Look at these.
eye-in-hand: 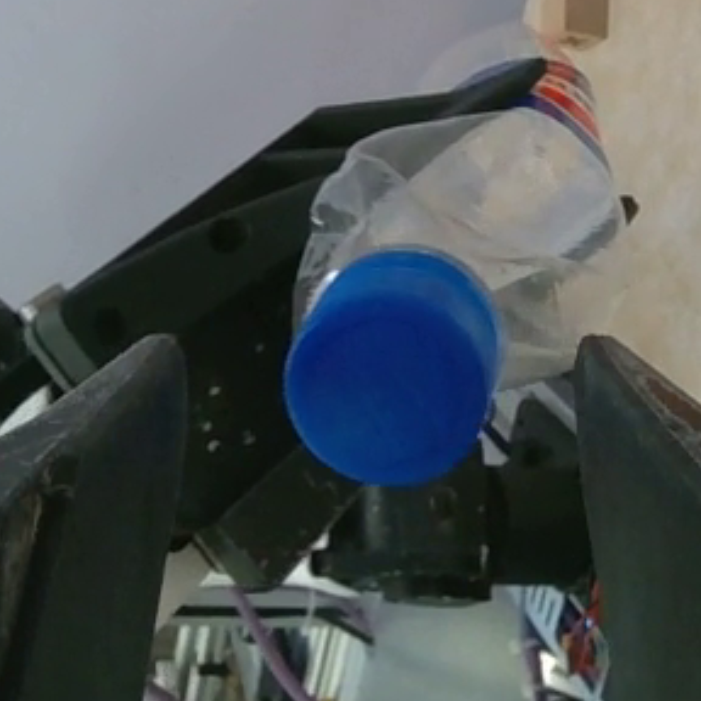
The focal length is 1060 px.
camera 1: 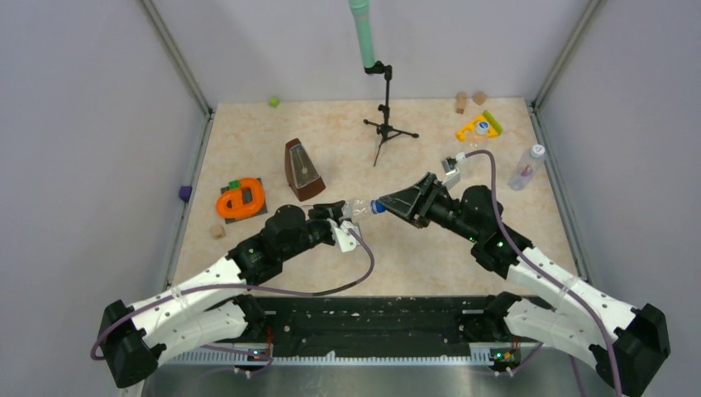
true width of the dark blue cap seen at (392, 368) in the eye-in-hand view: 3.0 cm
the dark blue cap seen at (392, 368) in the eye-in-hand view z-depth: 15.0 cm
